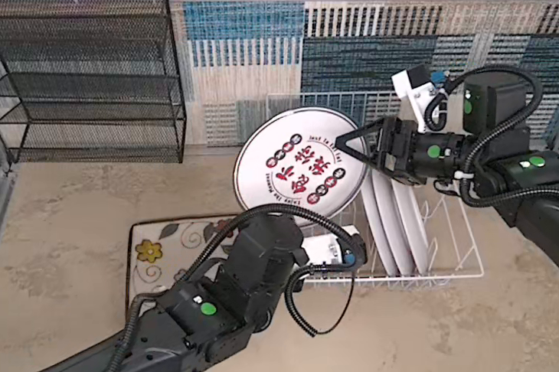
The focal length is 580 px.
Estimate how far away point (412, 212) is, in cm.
93.0
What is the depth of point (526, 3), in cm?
101.9
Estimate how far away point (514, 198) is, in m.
0.602
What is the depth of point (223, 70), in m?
1.125
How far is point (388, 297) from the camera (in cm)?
100.3
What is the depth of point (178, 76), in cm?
107.1
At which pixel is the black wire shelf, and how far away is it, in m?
(76, 76), 1.121 m
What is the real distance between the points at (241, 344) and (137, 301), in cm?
11.7
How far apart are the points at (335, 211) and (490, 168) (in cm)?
19.8
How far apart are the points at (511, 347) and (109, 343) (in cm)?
70.0
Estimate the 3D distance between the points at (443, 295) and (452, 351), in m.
0.105
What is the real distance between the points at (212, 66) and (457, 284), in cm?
60.3
